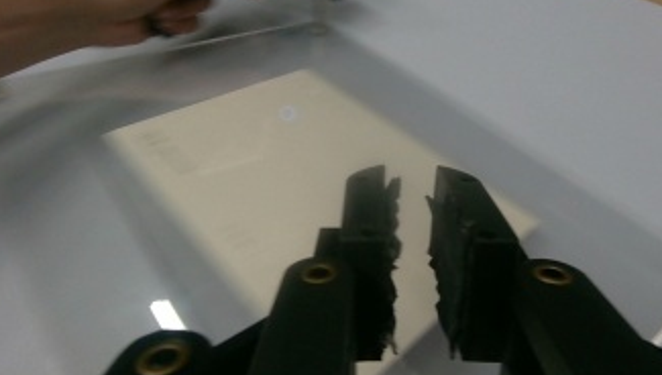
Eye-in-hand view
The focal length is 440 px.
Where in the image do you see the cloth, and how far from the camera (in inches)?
no cloth visible
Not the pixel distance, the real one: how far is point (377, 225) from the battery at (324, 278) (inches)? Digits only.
not in the image
